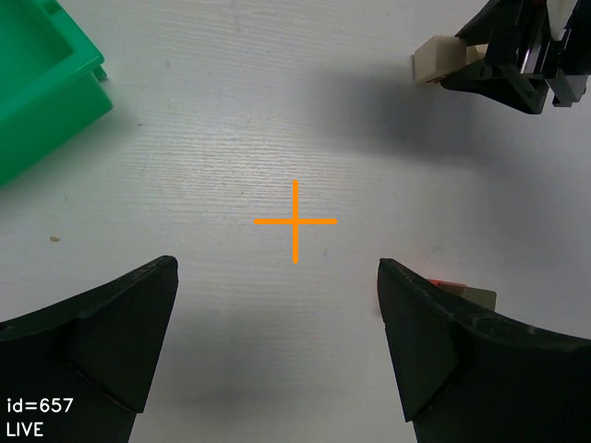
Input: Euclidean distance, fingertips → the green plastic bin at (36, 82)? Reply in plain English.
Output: Distance from the fingertips to the green plastic bin at (36, 82): 0.158 meters.
